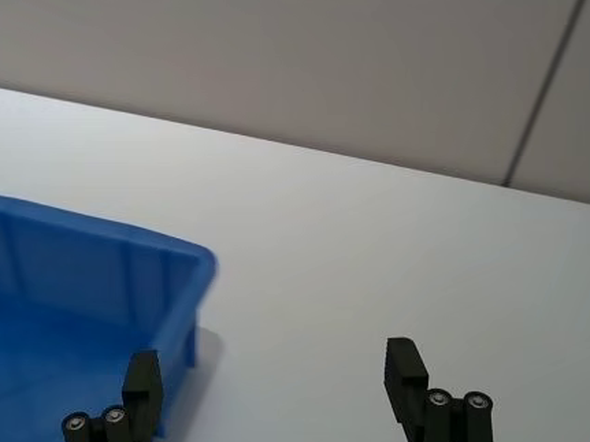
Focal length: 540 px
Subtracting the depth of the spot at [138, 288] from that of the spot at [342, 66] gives 7.4 inches.
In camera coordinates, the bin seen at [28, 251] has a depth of 12.0 inches.
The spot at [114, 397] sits 11.2 inches from the camera.
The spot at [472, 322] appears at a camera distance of 14.5 inches.
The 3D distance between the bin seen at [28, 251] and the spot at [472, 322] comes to 11.3 inches.
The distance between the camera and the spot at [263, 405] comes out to 11.7 inches.
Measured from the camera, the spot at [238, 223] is 16.7 inches away.
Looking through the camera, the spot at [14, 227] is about 11.6 inches away.
